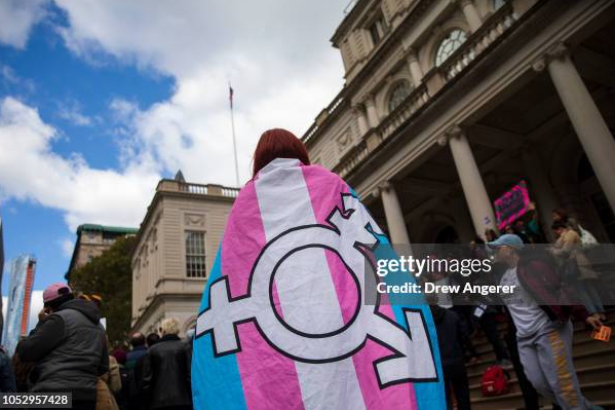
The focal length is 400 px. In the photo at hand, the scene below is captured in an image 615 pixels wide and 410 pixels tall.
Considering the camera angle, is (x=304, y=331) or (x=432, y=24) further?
(x=432, y=24)

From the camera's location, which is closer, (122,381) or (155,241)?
(122,381)

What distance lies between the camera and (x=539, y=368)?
4.13m

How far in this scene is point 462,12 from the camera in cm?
1410

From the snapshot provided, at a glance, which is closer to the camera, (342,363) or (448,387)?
(342,363)

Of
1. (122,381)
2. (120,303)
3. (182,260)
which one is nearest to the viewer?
(122,381)

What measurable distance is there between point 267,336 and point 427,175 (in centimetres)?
1505

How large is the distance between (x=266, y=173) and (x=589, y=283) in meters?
5.86

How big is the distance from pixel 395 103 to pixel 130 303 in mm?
34247

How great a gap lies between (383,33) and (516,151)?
856 cm

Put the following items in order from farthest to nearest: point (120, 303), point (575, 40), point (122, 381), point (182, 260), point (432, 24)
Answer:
1. point (120, 303)
2. point (182, 260)
3. point (432, 24)
4. point (575, 40)
5. point (122, 381)

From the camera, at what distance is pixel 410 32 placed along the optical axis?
16.1 metres

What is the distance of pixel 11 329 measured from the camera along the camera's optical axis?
3263 centimetres

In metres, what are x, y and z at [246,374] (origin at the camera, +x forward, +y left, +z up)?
(1.80, 0.27, -0.76)

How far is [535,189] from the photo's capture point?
13.4 m

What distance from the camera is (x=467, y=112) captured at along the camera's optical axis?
11523 millimetres

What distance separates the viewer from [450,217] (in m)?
17.4

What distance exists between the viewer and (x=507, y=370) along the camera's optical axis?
6.64 m

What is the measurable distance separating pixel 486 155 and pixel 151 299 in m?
24.3

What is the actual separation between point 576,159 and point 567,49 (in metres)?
5.20

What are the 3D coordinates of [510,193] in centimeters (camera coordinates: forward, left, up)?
(1105, -556, 31)

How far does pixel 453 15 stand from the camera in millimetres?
14556

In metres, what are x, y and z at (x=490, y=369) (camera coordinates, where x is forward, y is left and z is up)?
(6.54, -2.96, -2.66)
